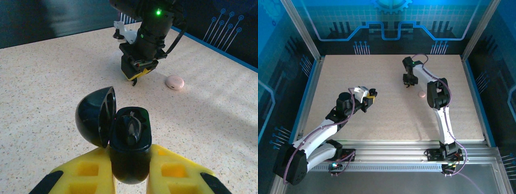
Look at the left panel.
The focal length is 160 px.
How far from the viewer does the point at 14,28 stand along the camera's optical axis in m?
0.440

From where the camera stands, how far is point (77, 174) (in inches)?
2.47

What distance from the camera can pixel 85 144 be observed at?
28.2 centimetres

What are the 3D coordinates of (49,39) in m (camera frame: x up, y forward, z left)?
(0.188, 0.516, 0.264)

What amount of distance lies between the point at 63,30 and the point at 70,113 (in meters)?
0.354

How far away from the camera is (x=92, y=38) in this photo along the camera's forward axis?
0.567 meters

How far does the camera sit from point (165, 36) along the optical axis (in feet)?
1.021

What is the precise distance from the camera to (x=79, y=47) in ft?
1.673

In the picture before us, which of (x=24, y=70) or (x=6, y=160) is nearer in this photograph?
(x=6, y=160)

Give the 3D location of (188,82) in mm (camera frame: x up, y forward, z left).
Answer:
(40, 461, -176)

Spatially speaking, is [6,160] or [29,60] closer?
[6,160]

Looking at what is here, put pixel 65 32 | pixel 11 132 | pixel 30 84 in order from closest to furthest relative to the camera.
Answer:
pixel 11 132
pixel 30 84
pixel 65 32

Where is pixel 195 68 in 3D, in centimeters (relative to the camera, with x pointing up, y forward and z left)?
(9.5, 52.5, -22.4)

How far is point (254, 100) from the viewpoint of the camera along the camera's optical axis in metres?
0.450

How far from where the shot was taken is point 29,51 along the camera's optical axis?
1.492 ft

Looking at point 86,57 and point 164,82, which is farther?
point 86,57

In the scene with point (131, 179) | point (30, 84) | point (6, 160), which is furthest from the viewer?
point (30, 84)

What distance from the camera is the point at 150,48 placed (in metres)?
0.324

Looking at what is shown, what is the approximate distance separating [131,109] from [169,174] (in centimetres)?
4.3

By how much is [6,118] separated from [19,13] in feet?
1.014

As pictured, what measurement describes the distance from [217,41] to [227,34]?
0.152ft

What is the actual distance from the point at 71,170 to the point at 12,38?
53.7 cm

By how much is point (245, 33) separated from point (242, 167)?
0.539 m
